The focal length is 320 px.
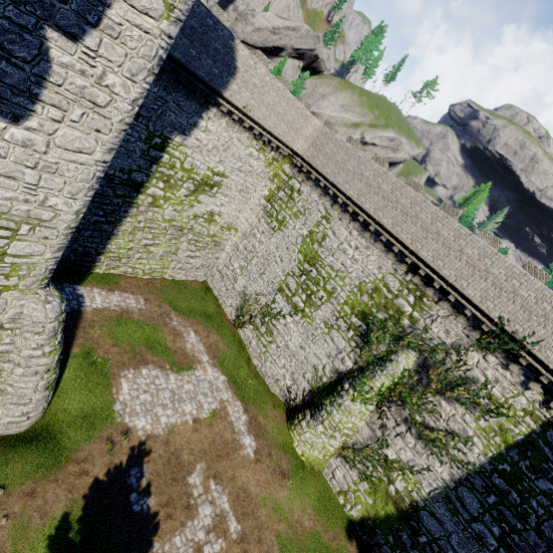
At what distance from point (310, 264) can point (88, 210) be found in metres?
14.1

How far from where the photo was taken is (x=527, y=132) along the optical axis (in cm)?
7900

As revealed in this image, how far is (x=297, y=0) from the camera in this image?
66.7m

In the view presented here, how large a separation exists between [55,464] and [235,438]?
28.4 ft

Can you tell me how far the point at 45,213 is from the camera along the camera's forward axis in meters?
8.64

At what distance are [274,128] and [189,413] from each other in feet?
59.3

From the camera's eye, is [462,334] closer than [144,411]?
No

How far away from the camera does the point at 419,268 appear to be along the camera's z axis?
18377 mm

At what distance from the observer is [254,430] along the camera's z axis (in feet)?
63.1

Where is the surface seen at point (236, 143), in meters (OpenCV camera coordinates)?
(-2.64, -8.77, 20.58)

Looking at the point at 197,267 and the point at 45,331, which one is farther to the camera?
the point at 197,267

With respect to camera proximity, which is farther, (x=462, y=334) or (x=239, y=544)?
(x=462, y=334)

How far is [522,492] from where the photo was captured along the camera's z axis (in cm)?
1519

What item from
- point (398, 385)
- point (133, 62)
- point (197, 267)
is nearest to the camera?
point (133, 62)

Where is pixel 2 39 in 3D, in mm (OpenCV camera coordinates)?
(-5266, -4564, 5817)

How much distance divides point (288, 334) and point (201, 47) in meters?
17.8

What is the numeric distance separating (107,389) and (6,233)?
9505 millimetres

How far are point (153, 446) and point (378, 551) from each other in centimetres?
1392

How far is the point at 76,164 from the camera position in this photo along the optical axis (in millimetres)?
8187

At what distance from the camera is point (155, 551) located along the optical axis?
1251 cm

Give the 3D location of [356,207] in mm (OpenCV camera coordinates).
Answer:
(5122, -4483, 20496)

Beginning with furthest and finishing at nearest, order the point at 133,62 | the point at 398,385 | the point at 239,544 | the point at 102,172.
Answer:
1. the point at 398,385
2. the point at 239,544
3. the point at 102,172
4. the point at 133,62

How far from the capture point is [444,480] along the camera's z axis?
1693 centimetres
